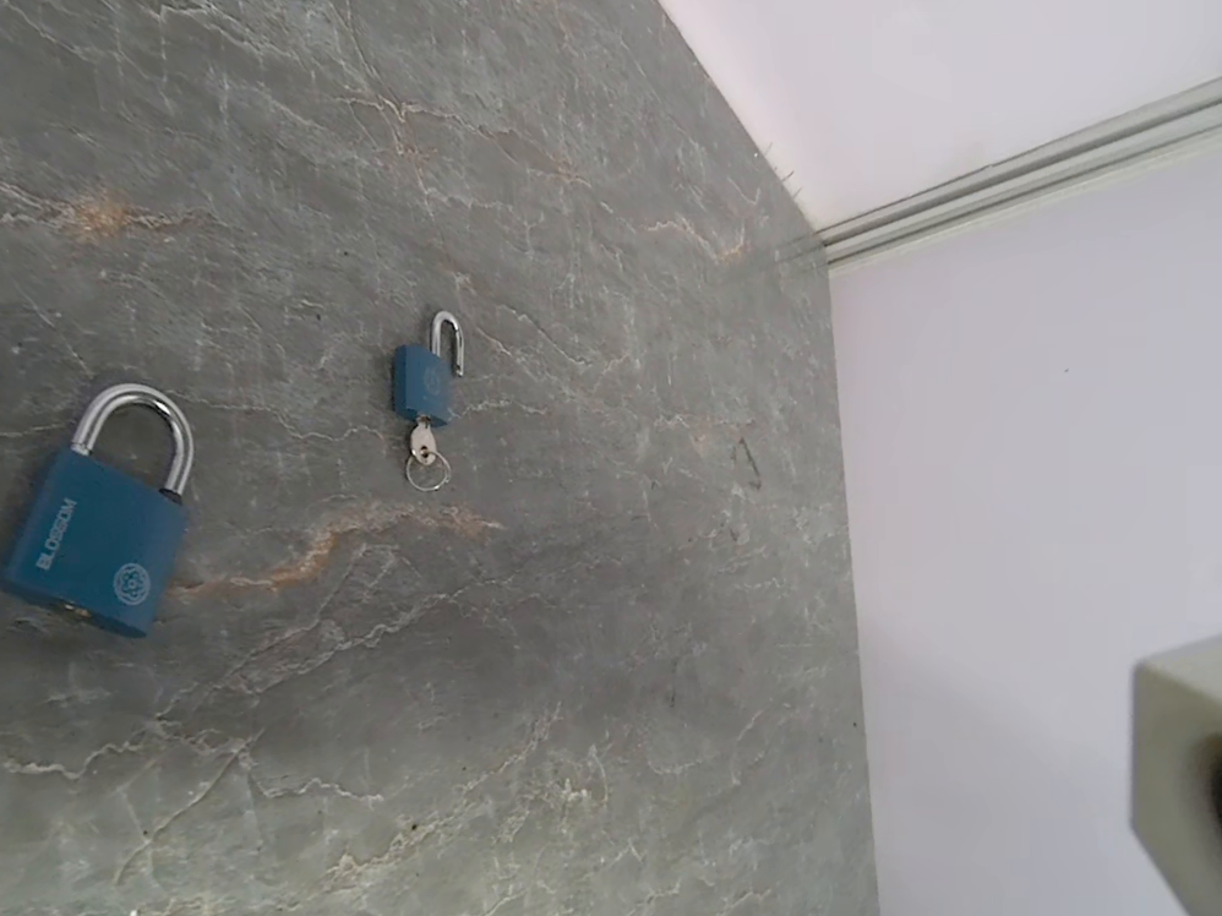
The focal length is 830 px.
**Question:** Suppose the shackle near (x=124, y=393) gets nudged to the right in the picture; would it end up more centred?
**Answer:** yes

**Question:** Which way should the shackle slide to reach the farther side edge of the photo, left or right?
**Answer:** right

